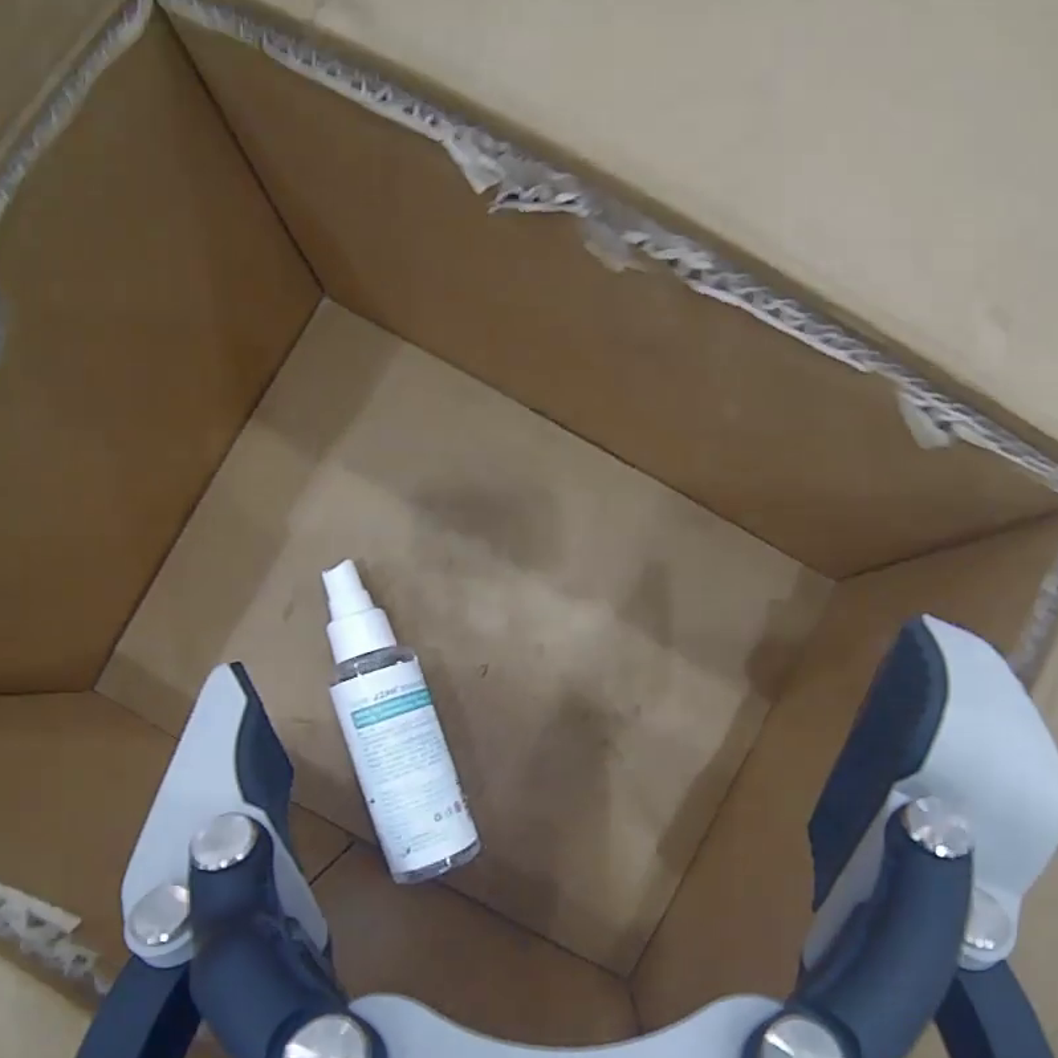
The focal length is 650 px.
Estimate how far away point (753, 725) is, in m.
0.309
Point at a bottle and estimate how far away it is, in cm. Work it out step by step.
Pixel: (381, 699)
Opposite edges: (335, 566), (440, 875)
Apparent size = √((440 − 335)² + (875 − 566)²) = 326 px
Actual size ≈ 13.7 cm
Depth = focal length × actual size ÷ apparent size = 650 × 13.7 ÷ 326 = 27.3 cm
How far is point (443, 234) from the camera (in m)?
0.206
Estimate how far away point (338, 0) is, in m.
0.154
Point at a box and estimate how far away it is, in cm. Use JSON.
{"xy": [699, 294], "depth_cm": 17.0}
